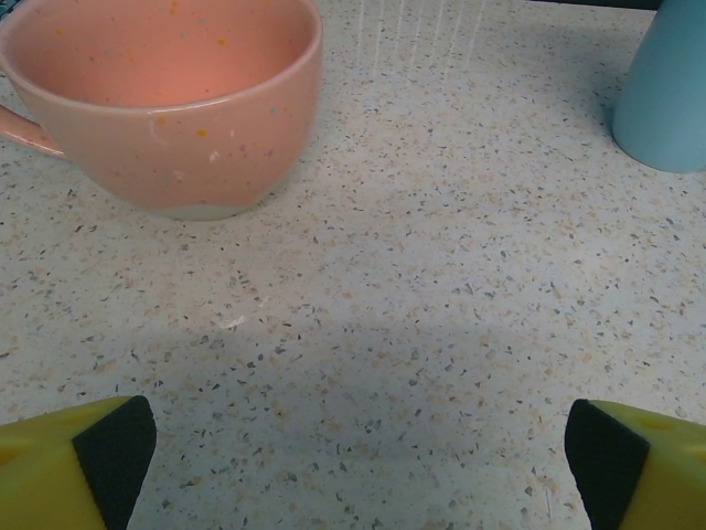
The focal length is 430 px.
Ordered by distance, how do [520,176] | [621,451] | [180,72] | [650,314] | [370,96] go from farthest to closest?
[370,96], [520,176], [180,72], [650,314], [621,451]

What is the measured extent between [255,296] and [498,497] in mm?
118

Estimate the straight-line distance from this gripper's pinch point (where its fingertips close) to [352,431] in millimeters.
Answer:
65

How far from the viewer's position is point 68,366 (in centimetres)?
16.1

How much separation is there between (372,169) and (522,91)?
0.14 m

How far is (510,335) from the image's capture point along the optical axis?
0.588ft

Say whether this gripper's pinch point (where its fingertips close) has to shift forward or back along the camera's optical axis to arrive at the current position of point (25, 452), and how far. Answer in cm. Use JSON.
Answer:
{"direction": "back", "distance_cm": 2.5}

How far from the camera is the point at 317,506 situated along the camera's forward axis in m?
0.14

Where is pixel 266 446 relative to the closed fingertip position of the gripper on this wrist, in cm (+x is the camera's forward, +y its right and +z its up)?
(5.5, -3.1, -2.9)

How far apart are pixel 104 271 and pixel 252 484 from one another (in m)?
0.11

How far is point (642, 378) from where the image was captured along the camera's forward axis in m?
0.17

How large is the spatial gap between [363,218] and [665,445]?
6.36 inches

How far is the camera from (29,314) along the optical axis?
0.569 feet

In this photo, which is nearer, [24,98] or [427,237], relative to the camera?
[24,98]

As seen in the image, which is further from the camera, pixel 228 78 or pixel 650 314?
pixel 228 78

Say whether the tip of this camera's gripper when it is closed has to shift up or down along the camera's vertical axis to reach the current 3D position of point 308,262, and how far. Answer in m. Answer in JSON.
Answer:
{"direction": "up", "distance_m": 0.035}

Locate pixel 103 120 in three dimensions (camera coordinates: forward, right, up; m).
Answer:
(0.134, -0.079, 0.045)

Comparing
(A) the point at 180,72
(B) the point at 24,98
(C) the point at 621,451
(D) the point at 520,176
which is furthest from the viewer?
(D) the point at 520,176

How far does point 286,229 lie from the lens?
207 millimetres

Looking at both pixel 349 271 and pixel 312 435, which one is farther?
pixel 349 271

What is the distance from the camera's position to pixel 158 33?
21.2 centimetres

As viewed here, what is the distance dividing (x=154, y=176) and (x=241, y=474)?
10.8 cm

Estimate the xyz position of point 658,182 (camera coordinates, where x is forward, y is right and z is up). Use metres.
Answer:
(0.243, 0.174, 0.047)

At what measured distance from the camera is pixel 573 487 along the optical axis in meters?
0.14

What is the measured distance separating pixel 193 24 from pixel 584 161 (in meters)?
0.23

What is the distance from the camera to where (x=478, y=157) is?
24.8cm

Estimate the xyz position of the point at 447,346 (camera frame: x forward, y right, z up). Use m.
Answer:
(0.175, 0.038, -0.033)
